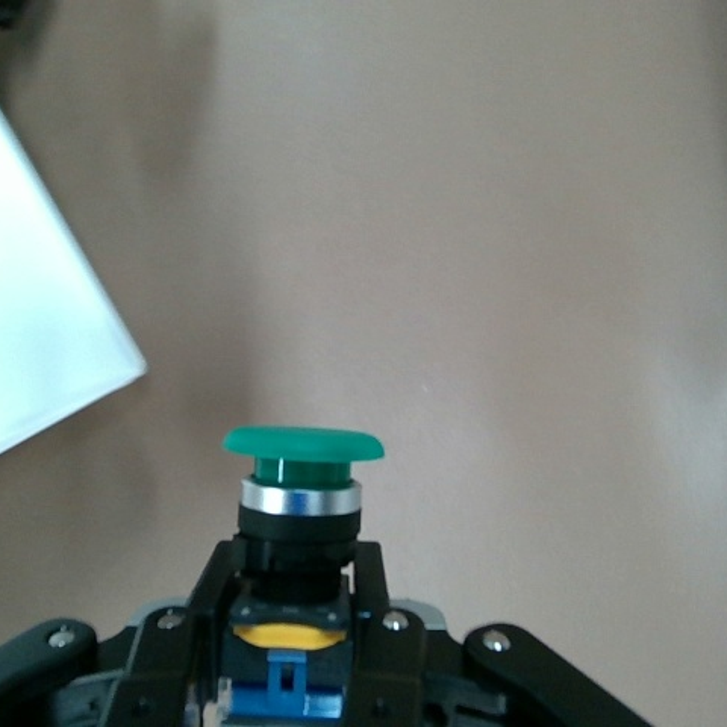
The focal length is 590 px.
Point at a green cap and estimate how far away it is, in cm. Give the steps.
Location: (303, 458)
Endpoints: (303, 427), (303, 488)
Span in the image = 488 - 427 = 61 px
Actual span ~ 1.4 cm
Depth = focal length * actual span / span in the image = 590 * 1.4 / 61 = 13.5 cm
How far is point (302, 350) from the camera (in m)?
0.356
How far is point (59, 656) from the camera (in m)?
0.105
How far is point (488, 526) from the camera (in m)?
0.360
